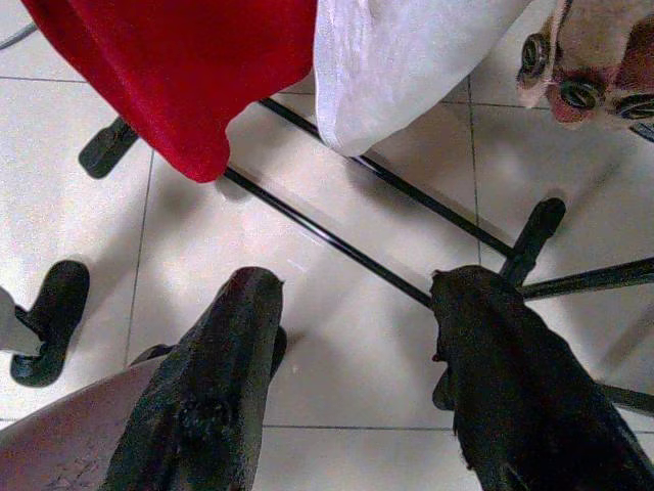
Question: What's the distance to the spot at (24, 276) from the camera position? Reply in plain English.
Answer: I'd estimate 65.1 centimeters.

Question: Report the depth value at the spot at (183, 220). Reply in plain English.
Answer: Depth: 67.7 centimeters.

Question: Can you tell how far the spot at (72, 168) is from the camera? Reply in plain English.
Answer: Looks like 69.2 centimeters.

Question: distance camera the spot at (39, 281)
Reply in plain English.
Answer: Looks like 64.9 centimeters.

Question: Checking: how far is the spot at (216, 242) from the spot at (482, 250)? Reply in plain English.
Answer: Approximately 43.6 centimeters.

Question: What's the z-distance of the spot at (216, 242) from the camera? Reply in plain English.
Answer: I'd say 66.9 centimeters.

